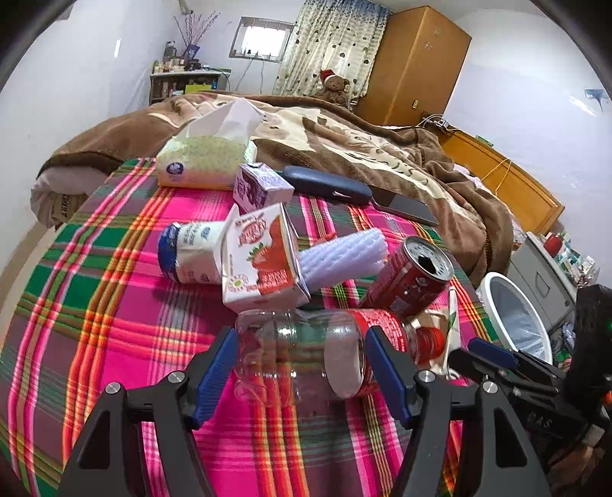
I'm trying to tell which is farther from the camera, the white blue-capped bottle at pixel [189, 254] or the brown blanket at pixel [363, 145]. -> The brown blanket, I'd say.
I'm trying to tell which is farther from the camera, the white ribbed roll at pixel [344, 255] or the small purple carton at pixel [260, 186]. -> The small purple carton, I'd say.
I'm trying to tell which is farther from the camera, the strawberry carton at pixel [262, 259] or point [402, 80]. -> Point [402, 80], I'd say.
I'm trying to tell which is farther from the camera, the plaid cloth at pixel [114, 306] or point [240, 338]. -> The plaid cloth at pixel [114, 306], I'd say.
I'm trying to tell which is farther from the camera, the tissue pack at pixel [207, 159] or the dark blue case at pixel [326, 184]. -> The dark blue case, I'd say.
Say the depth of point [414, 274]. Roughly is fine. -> Estimated at 0.14 metres.
